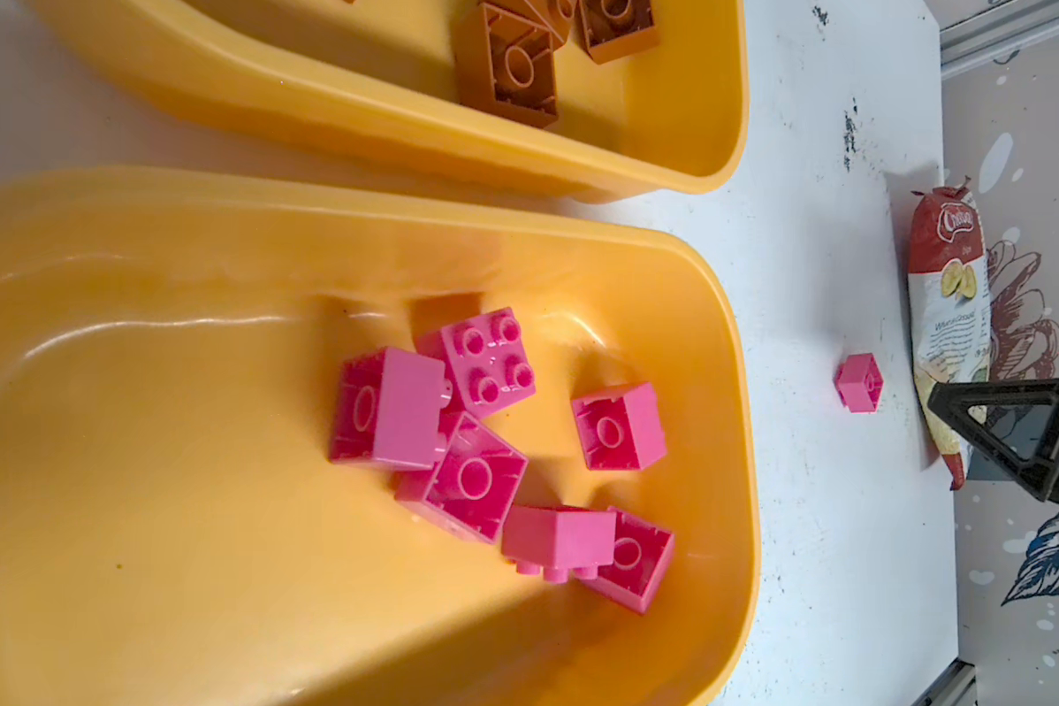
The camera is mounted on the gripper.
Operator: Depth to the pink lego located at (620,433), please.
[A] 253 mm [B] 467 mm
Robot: A
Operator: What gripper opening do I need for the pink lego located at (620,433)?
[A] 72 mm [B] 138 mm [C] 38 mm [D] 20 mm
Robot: C
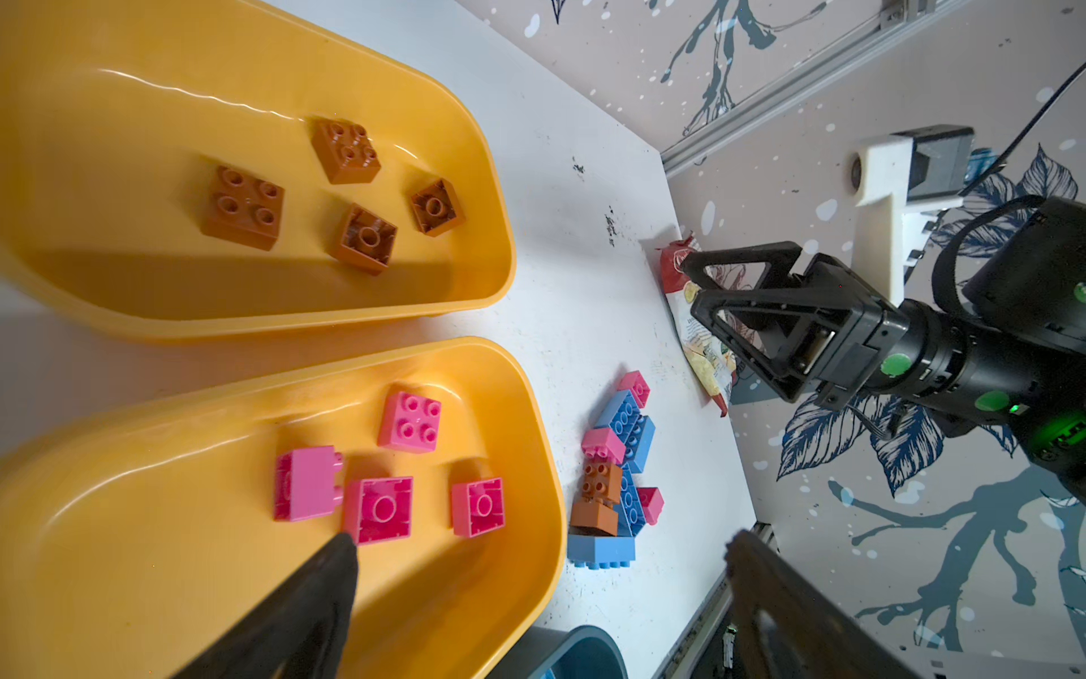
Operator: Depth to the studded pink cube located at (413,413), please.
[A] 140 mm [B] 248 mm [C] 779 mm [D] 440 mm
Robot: B
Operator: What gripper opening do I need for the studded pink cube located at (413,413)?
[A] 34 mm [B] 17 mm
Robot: A
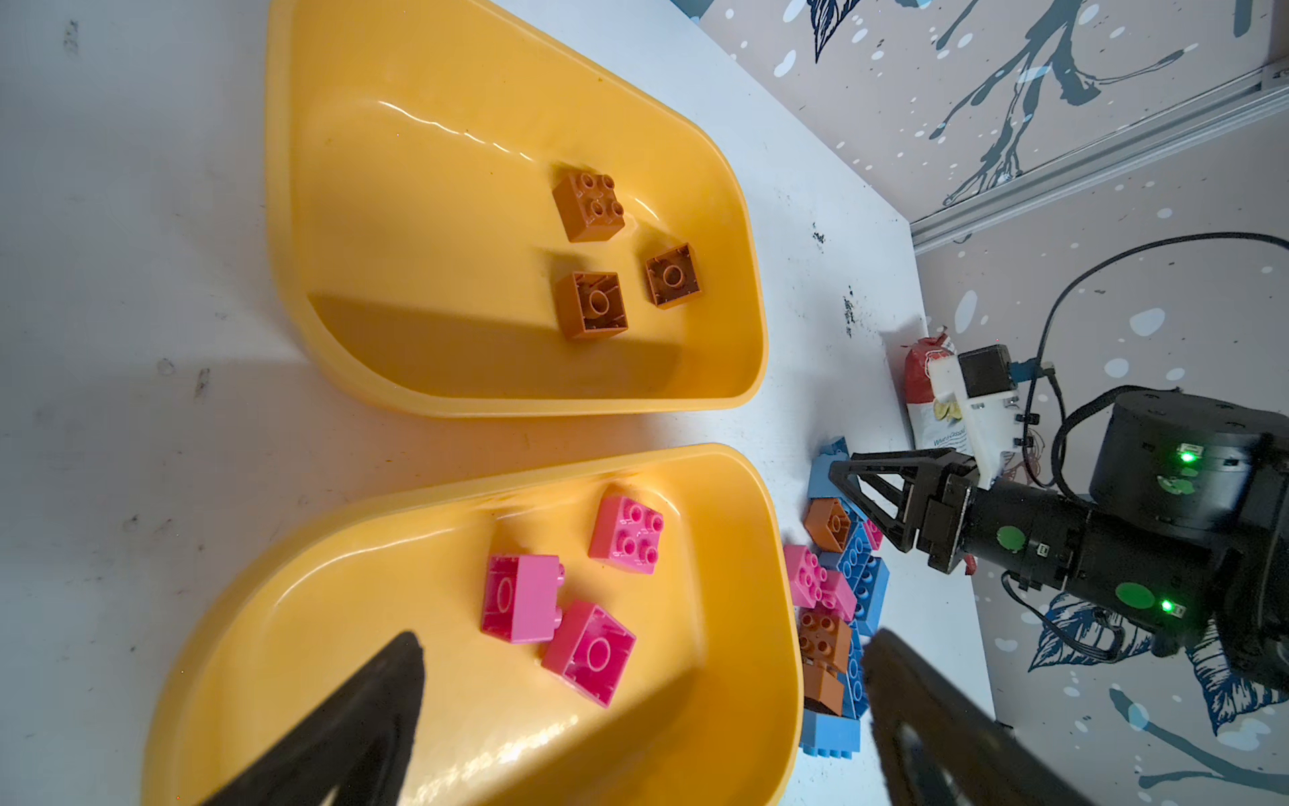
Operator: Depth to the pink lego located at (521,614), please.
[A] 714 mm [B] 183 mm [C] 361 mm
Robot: B
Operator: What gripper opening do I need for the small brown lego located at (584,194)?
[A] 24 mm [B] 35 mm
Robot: B
